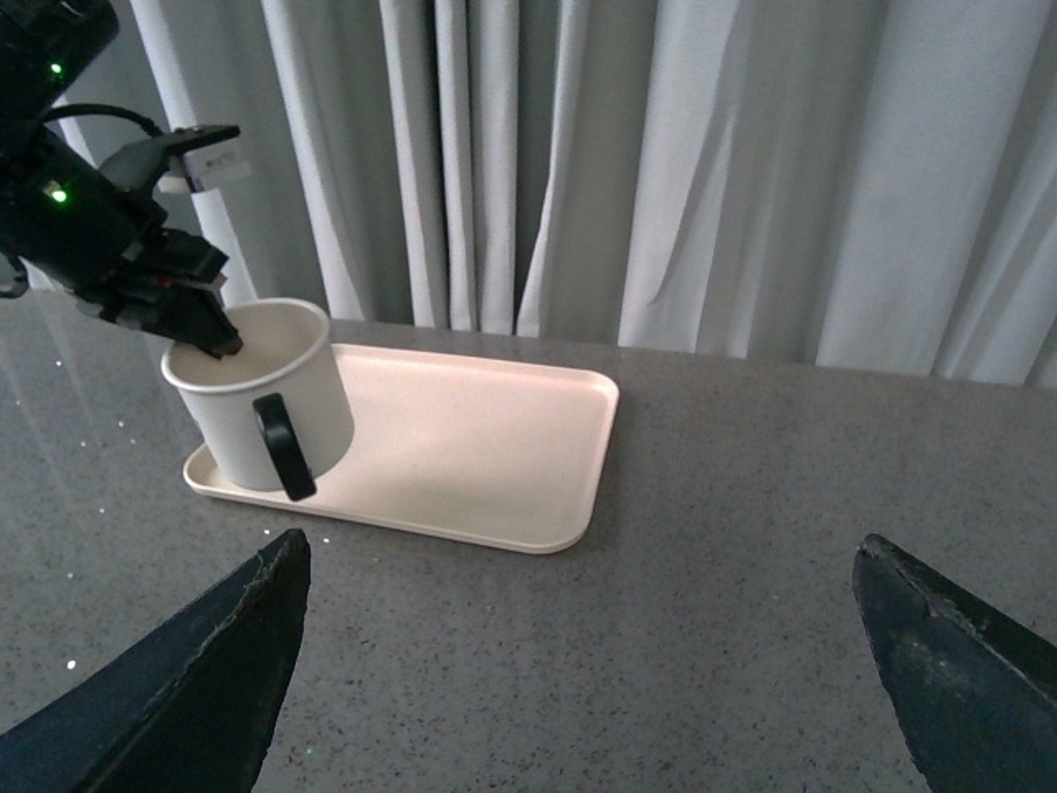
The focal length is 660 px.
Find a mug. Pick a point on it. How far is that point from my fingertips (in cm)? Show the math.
Where the fingertips would meet: at (580, 552), depth ~ 10.0 cm
Mug: at (270, 403), depth ~ 35.1 cm
Forward = object depth - fingertip depth = 35.1 - 10.0 = 25.1 cm
Right of the fingertips ~ -14.6 cm
Down from the fingertips ~ -2.3 cm
Total distance = sqrt(forward**2 + right**2 + down**2) = sqrt(25.1**2 + (-14.6)**2 + (-2.3)**2) = 29.1 cm
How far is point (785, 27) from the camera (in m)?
0.479
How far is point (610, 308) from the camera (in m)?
0.669
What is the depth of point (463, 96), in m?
0.566
